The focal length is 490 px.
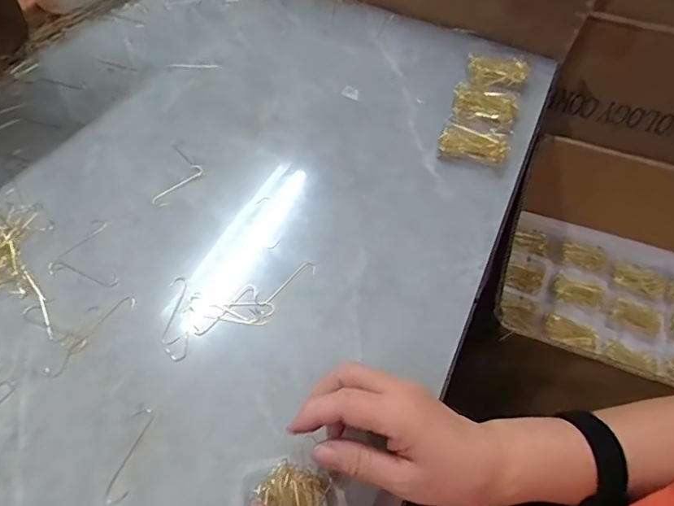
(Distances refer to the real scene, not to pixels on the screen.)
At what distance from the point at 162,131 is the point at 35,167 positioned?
13.2 cm

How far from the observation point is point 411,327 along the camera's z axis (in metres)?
0.42

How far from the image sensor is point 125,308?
0.41 m

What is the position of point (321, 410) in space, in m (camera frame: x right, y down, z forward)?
(-0.010, 0.097, 0.303)

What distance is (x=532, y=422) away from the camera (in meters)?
0.35

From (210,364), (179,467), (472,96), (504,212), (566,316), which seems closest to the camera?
(179,467)

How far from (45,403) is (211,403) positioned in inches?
4.78

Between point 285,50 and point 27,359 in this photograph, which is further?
point 285,50

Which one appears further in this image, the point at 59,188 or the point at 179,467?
the point at 59,188

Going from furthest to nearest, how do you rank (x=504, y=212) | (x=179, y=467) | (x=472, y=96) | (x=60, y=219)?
1. (x=472, y=96)
2. (x=504, y=212)
3. (x=60, y=219)
4. (x=179, y=467)

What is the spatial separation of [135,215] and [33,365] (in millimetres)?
163

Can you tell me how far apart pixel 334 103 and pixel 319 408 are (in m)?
0.41

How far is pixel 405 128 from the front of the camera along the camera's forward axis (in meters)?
0.59

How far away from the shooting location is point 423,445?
29.6 cm

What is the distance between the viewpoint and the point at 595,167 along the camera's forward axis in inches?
27.45

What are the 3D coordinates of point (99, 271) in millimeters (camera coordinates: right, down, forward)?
(-211, 16, 431)

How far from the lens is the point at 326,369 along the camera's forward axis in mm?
393

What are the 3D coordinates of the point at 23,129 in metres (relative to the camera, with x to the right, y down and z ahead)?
(-0.345, -0.136, 0.532)

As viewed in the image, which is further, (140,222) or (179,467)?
(140,222)

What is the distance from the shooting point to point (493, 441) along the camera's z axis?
317 mm

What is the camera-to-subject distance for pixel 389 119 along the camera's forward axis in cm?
59.5

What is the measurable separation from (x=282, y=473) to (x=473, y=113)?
0.46 m
